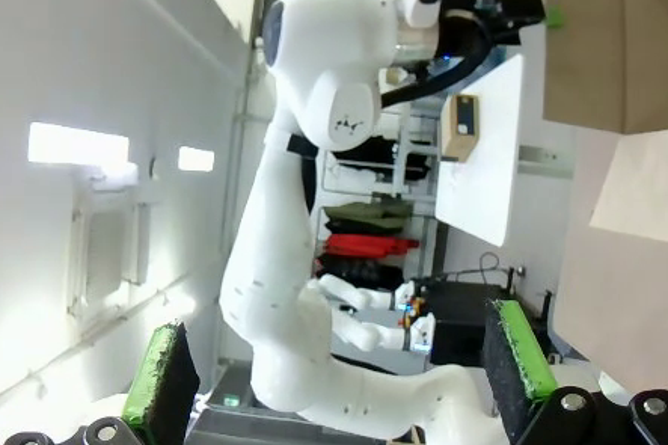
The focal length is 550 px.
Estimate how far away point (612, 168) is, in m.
0.614
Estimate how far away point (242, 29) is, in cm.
510.6
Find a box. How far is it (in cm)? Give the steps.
Position in the image: (459, 113)
Opposite edges: (459, 94), (459, 160)
Apparent span = 160 − 94 = 66 px
Real span ≈ 24.9 cm
Depth = focal length × real span ÷ apparent span = 550 × 24.9 ÷ 66 = 207.5 cm
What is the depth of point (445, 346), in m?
2.618
